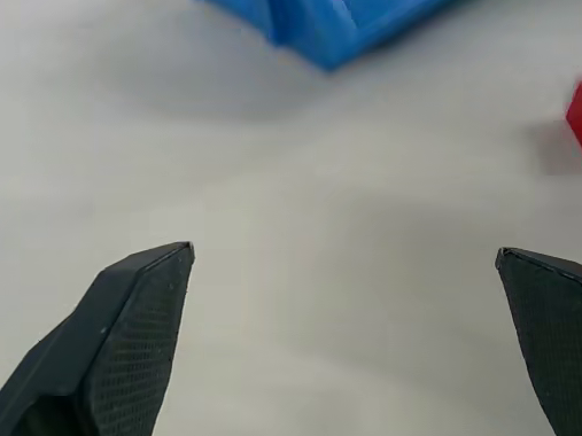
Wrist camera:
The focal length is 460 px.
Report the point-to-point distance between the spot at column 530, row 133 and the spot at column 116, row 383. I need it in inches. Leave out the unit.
7.2

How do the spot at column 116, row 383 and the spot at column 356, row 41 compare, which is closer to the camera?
spot at column 116, row 383

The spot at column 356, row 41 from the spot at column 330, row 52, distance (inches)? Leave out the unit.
0.7

